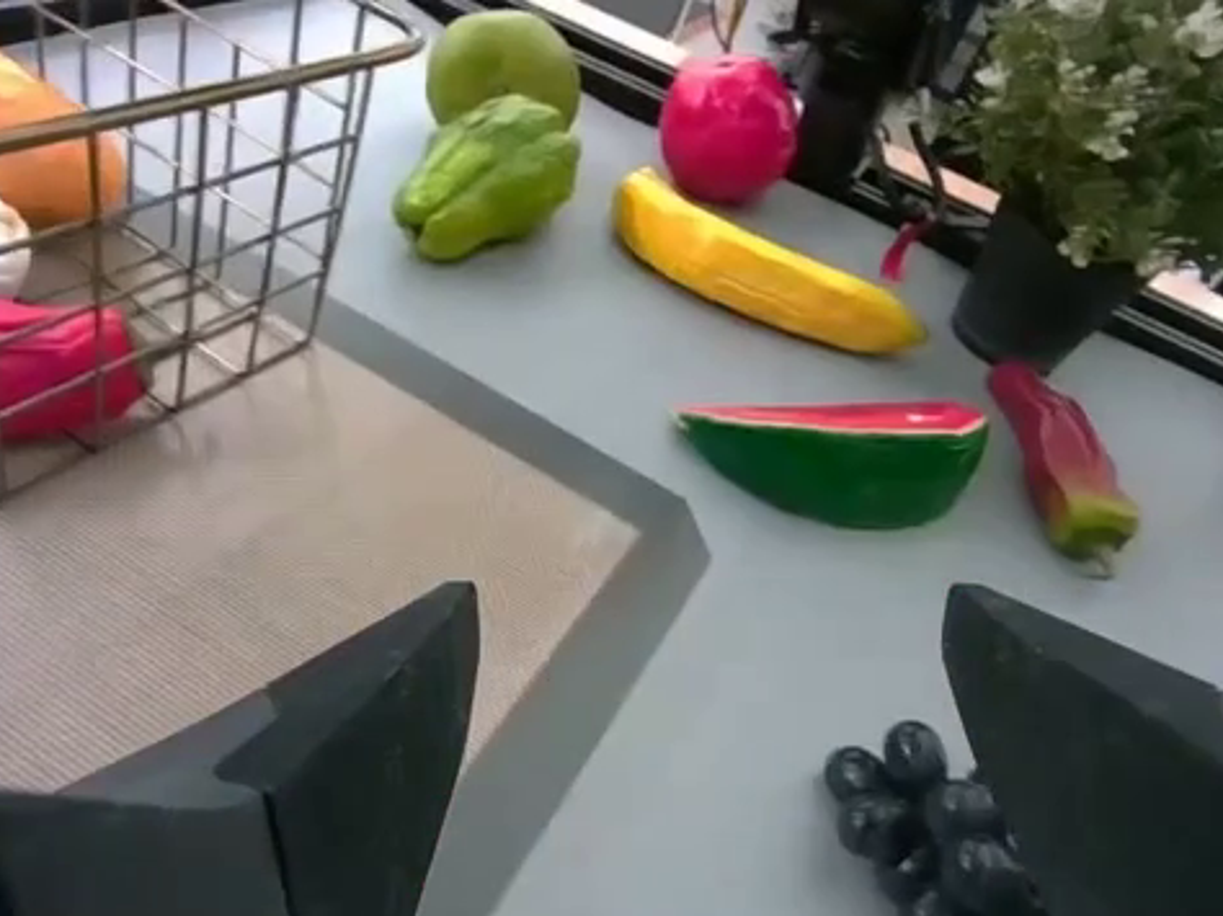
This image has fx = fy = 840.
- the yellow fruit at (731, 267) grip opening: 0.035 m.
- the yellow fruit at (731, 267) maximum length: 0.163 m.
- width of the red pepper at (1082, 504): 0.037 m.
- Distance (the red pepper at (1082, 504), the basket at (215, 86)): 0.330 m.
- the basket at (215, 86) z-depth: 0.191 m.
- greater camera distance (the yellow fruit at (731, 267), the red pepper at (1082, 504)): The yellow fruit.
